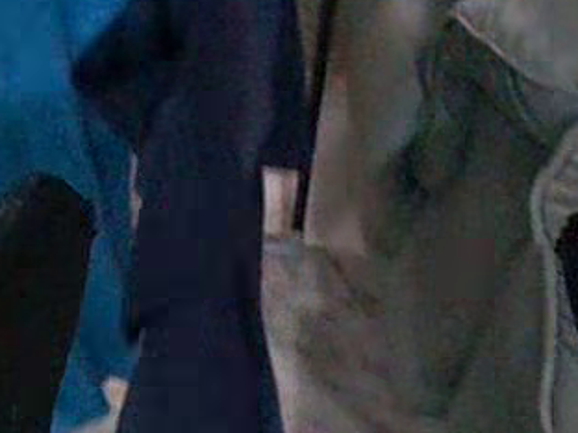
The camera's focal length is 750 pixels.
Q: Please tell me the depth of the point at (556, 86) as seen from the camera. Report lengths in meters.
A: 0.457m
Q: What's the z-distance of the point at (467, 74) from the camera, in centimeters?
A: 57.5cm
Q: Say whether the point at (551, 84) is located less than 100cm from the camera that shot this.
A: yes
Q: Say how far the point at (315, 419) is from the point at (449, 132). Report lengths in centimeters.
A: 39.0cm
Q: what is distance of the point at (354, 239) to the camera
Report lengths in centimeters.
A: 103.0cm
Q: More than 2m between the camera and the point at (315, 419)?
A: no
